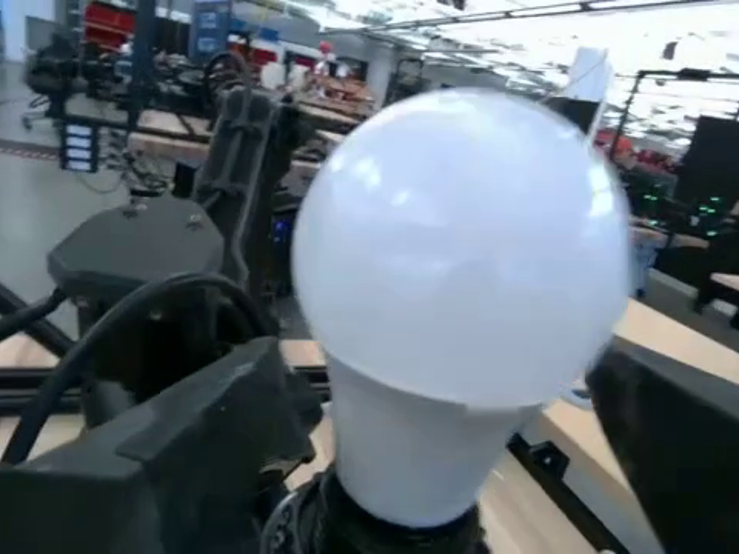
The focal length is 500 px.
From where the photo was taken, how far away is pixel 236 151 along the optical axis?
40.1cm

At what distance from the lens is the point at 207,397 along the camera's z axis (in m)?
0.077

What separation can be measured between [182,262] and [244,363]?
12.7 centimetres

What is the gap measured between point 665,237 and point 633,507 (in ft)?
8.749

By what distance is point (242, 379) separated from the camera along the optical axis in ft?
0.290

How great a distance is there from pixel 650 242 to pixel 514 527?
2.732 m

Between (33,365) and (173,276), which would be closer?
(173,276)

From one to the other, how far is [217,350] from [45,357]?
0.577 metres

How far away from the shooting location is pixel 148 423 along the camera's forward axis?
0.221 feet

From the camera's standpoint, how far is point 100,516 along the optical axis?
0.052 meters

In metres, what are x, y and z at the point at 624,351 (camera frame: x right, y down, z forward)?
(0.048, 0.014, 0.093)

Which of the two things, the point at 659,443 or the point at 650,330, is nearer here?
the point at 659,443

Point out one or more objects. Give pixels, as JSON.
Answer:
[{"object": "dark socket", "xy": [368, 530]}]

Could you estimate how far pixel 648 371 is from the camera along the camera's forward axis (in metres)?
0.084

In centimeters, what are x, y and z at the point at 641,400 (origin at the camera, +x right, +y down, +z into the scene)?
(4.8, 2.2, 8.6)

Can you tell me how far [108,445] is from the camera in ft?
0.201

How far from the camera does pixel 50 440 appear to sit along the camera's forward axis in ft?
1.818

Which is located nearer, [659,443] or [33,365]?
[659,443]
